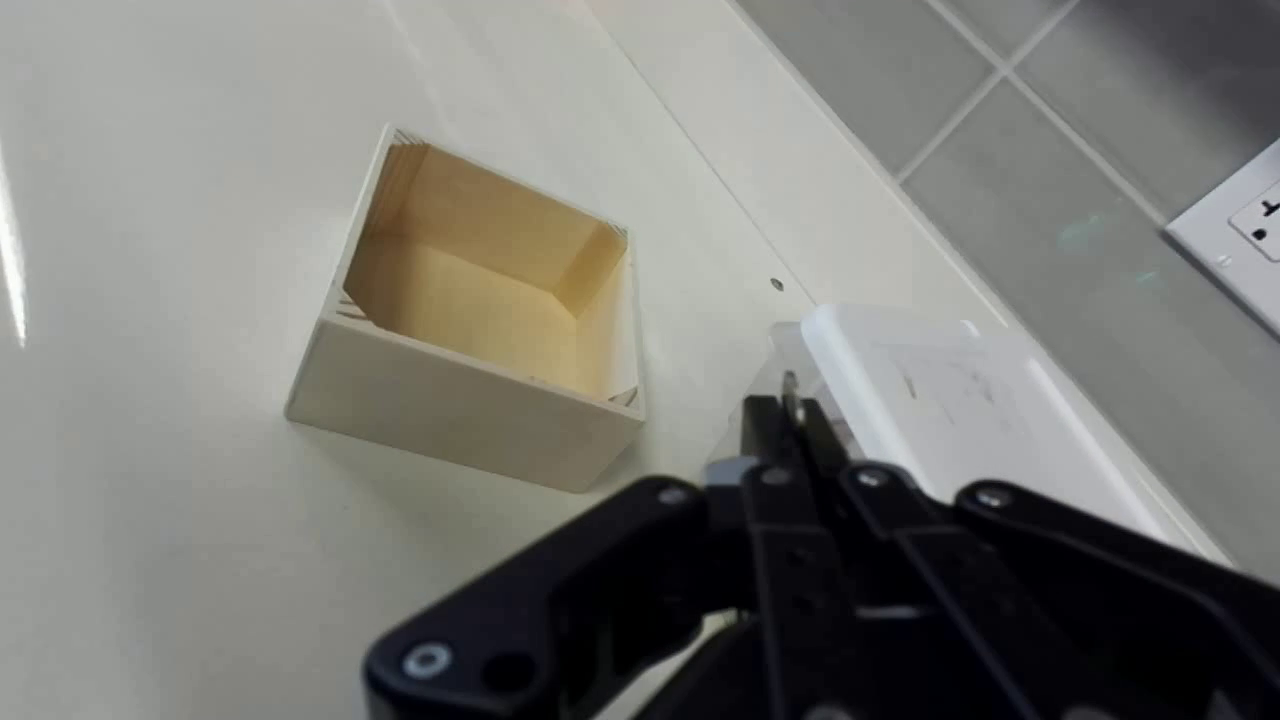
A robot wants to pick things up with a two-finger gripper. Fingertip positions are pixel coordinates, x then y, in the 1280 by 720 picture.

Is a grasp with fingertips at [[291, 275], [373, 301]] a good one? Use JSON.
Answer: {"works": true}

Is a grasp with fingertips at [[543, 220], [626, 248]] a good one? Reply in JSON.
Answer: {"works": false, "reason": "misses"}

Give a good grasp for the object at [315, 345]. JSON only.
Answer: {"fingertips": [[555, 341], [650, 367]]}

